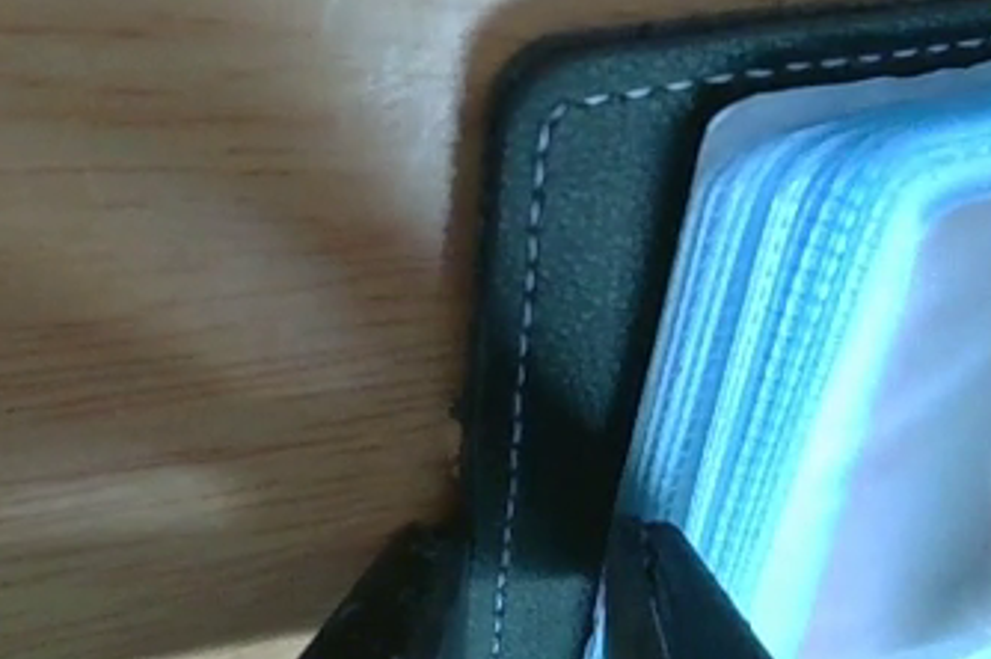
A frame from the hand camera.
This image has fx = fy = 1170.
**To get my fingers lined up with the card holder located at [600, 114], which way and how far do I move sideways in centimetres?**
right by 0.4 cm

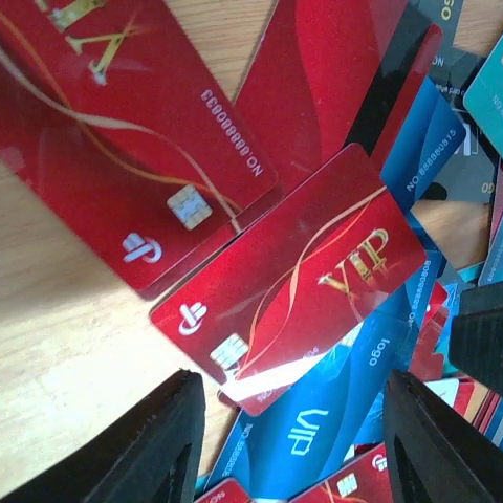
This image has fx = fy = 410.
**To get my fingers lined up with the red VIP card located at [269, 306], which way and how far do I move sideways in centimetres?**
left by 0.8 cm

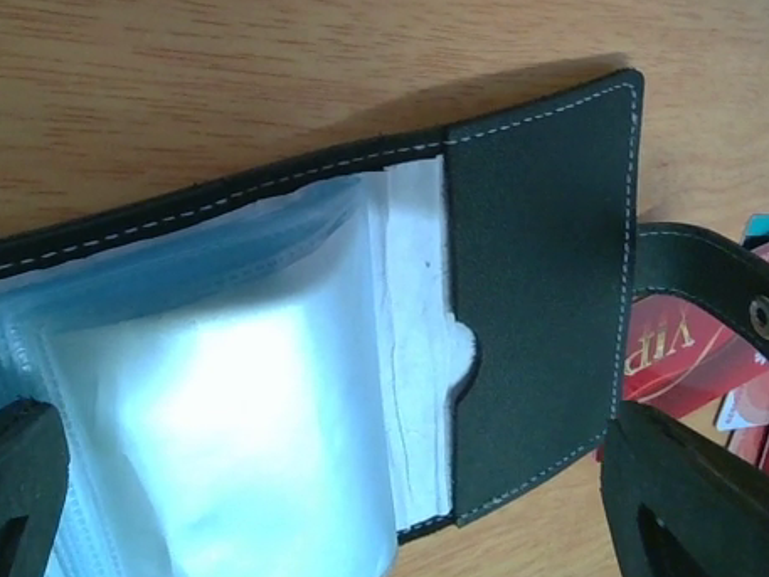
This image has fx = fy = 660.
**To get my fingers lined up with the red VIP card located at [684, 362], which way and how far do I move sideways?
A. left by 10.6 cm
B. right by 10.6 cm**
B

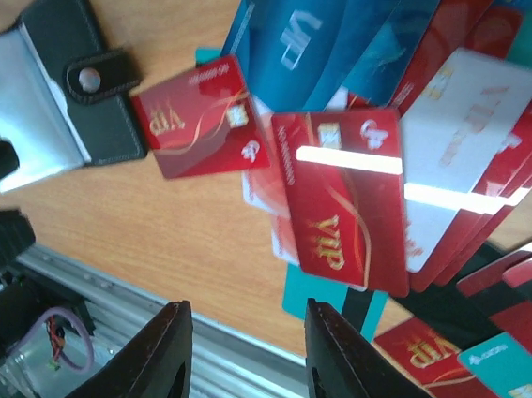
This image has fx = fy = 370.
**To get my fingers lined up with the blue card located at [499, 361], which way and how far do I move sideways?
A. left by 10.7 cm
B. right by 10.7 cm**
B

